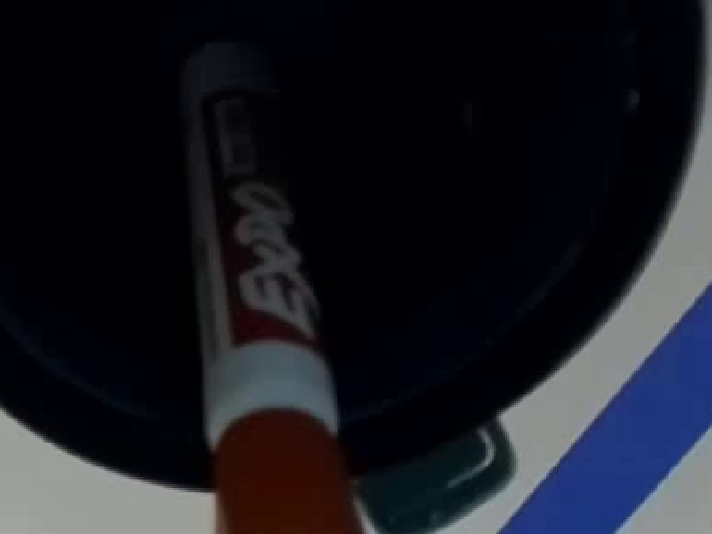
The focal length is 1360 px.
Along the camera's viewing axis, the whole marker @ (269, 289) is 19 cm out.
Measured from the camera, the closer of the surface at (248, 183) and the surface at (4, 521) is the surface at (248, 183).
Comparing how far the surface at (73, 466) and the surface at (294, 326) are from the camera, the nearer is the surface at (294, 326).
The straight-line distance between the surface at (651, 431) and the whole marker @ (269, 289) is 15 cm.
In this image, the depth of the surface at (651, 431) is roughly 31 cm.
